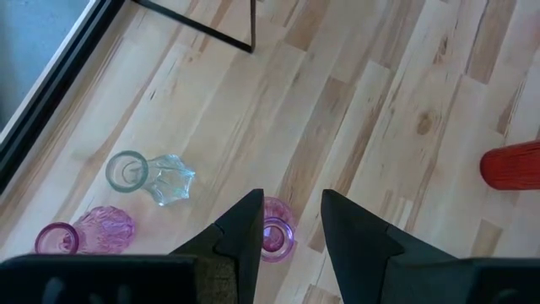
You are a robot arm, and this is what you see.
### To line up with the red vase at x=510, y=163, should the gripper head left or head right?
right

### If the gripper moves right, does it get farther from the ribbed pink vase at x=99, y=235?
yes

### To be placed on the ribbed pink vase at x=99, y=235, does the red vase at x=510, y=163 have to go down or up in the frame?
down

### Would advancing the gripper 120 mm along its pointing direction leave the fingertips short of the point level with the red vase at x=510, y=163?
yes

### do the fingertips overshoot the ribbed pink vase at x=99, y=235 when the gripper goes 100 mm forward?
no

